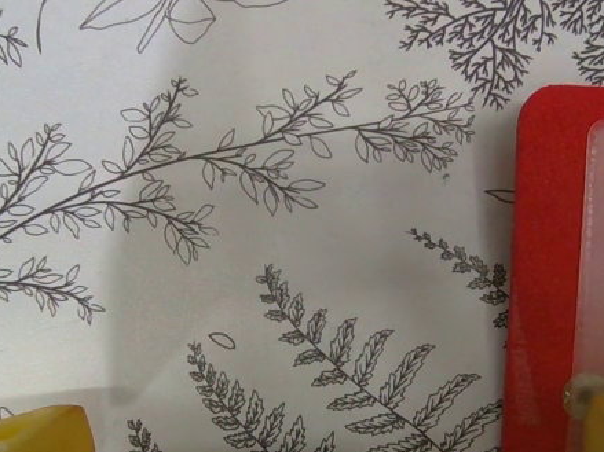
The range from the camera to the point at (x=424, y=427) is 4in.
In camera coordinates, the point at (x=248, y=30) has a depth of 4in.
